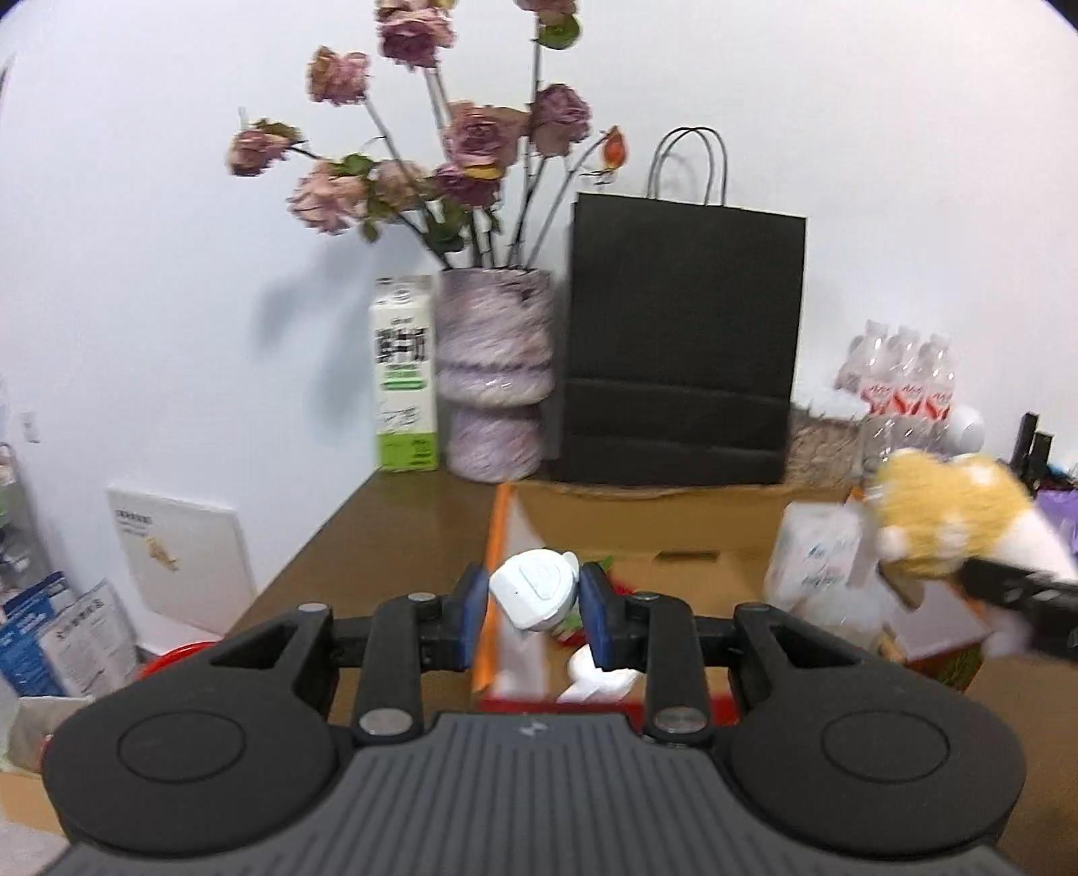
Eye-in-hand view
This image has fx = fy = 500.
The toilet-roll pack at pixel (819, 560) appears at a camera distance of 13 in.
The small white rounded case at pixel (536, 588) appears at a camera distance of 6 in.
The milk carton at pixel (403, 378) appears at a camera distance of 23 in.
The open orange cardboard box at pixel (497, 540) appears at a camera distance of 13 in.
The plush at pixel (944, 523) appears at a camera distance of 6 in.
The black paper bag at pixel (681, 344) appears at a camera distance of 20 in.
